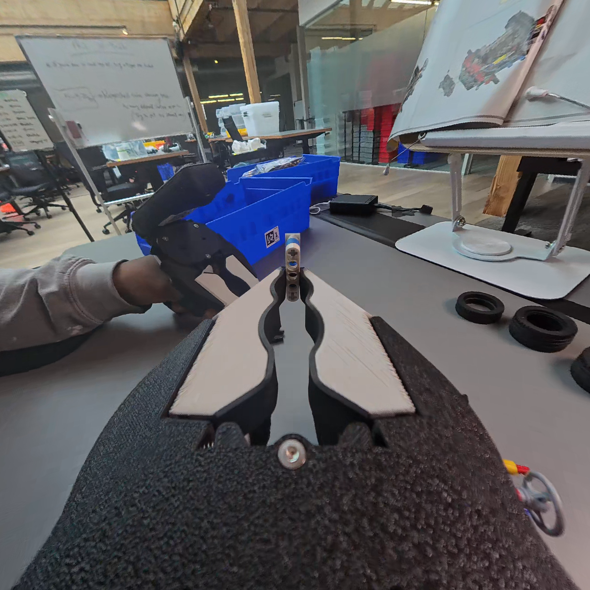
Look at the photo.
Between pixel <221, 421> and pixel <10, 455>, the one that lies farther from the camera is pixel <10, 455>.
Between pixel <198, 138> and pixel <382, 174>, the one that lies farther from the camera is pixel <382, 174>.
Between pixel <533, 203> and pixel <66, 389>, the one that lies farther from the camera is pixel <533, 203>.
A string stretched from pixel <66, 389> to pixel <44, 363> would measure 3 in.
